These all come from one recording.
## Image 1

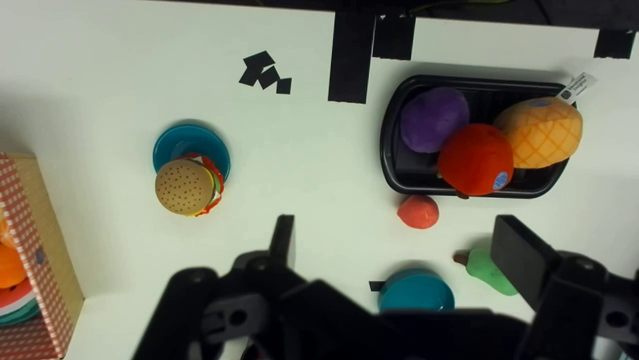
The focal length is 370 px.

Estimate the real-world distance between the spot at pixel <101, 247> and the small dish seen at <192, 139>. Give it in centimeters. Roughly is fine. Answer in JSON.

{"result_cm": 21}

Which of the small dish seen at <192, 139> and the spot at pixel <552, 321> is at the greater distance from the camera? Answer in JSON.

{"result": "small dish seen at <192, 139>"}

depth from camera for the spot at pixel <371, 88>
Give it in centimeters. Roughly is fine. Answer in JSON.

{"result_cm": 48}

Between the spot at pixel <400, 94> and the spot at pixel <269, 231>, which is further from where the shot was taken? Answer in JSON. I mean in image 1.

{"result": "spot at pixel <269, 231>"}

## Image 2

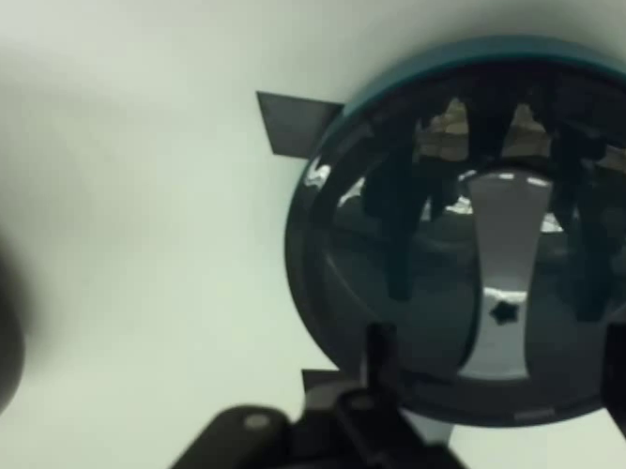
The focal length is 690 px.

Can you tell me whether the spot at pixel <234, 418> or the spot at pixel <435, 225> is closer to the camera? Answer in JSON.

{"result": "spot at pixel <234, 418>"}

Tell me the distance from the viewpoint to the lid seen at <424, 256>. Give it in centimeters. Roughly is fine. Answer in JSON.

{"result_cm": 18}

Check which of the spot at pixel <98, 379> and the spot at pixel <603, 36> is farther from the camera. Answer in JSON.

{"result": "spot at pixel <98, 379>"}

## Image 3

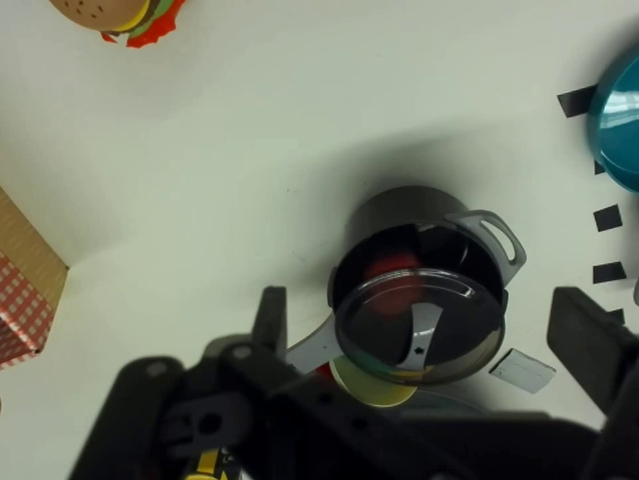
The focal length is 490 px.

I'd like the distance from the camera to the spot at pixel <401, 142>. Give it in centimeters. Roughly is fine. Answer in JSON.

{"result_cm": 37}

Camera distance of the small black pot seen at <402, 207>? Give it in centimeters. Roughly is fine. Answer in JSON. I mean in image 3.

{"result_cm": 34}

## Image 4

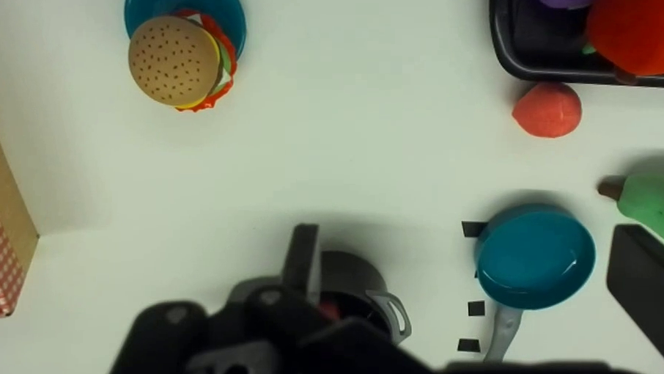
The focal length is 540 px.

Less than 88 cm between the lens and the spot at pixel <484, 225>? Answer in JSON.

{"result": true}

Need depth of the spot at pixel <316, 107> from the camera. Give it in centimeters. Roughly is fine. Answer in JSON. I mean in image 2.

{"result_cm": 19}

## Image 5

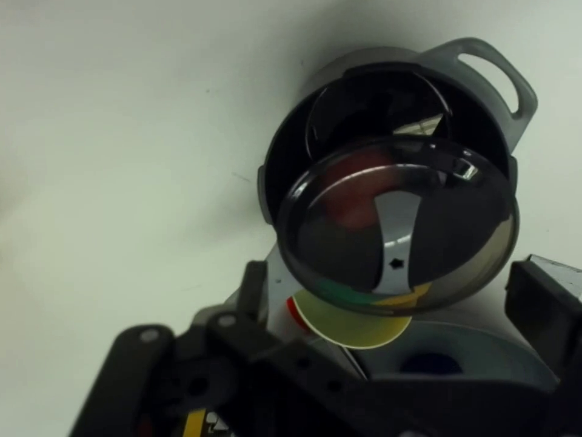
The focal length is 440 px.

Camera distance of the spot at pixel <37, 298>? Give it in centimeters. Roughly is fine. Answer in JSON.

{"result_cm": 38}

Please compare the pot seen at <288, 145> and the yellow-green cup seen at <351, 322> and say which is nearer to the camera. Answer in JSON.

{"result": "pot"}

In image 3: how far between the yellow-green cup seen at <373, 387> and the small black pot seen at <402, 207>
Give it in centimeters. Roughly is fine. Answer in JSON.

{"result_cm": 15}

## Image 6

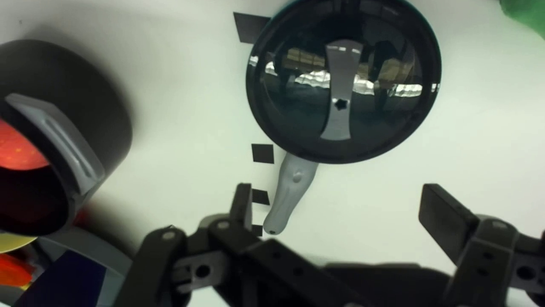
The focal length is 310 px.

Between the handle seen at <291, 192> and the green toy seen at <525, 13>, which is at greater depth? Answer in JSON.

{"result": "handle"}

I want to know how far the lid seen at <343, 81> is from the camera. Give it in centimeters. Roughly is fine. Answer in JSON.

{"result_cm": 18}

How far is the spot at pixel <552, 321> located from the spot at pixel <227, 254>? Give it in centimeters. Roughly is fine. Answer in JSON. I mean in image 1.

{"result_cm": 50}

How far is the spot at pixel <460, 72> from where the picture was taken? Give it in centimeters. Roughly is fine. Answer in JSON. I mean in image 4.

{"result_cm": 46}

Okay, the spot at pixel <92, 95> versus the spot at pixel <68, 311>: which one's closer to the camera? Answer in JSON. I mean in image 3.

{"result": "spot at pixel <92, 95>"}

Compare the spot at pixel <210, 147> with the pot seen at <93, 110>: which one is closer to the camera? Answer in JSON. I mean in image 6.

{"result": "pot seen at <93, 110>"}

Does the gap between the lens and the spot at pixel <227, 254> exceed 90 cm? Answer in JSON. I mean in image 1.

{"result": false}

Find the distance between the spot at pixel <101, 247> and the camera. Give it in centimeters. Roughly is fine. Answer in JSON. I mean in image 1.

{"result_cm": 52}

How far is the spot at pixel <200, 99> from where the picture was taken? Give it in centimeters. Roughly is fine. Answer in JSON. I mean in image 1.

{"result_cm": 47}

